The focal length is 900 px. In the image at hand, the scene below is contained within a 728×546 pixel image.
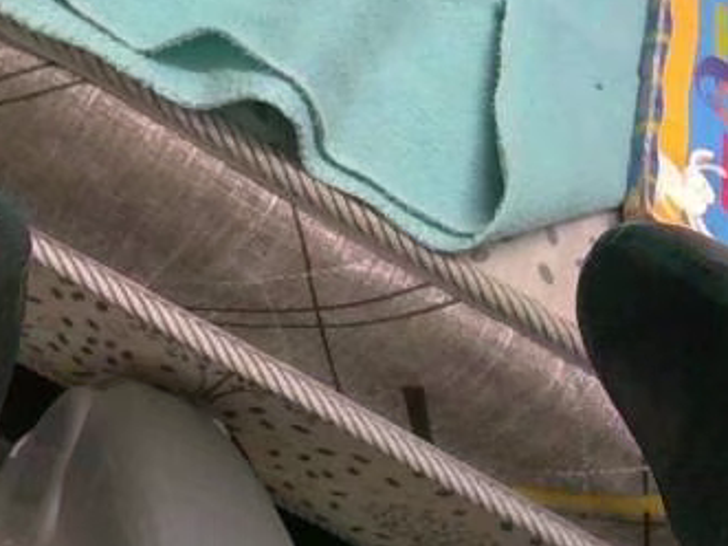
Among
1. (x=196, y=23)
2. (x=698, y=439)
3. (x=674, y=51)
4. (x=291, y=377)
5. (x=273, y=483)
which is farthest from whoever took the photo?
(x=674, y=51)

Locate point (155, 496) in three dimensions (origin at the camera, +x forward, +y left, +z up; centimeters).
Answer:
(25.9, 6.1, -6.5)

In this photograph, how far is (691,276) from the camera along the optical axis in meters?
0.089

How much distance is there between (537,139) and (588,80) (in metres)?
0.053

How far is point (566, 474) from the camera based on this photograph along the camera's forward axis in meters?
0.340

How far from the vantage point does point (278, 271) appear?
0.298 m

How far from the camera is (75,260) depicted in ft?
0.975

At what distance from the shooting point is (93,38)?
0.853ft

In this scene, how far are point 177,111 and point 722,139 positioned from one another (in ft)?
0.858

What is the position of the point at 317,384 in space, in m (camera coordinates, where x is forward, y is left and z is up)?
(0.324, 0.017, -0.040)

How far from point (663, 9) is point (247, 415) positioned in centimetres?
27.8

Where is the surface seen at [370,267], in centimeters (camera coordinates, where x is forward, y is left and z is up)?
(30.0, -0.2, 0.2)

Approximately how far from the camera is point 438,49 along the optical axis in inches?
13.35

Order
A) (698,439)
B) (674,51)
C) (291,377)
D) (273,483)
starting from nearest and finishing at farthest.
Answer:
(698,439) → (291,377) → (273,483) → (674,51)

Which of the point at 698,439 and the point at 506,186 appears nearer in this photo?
the point at 698,439

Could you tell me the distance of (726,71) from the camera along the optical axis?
0.439 metres

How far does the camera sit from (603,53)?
0.397 meters

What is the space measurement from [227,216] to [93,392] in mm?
101

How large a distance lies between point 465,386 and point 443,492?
4.5 cm

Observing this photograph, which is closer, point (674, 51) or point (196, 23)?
point (196, 23)

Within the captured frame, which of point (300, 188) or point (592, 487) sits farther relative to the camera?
point (592, 487)

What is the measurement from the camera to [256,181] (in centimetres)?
28.3

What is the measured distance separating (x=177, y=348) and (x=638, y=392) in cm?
23.6
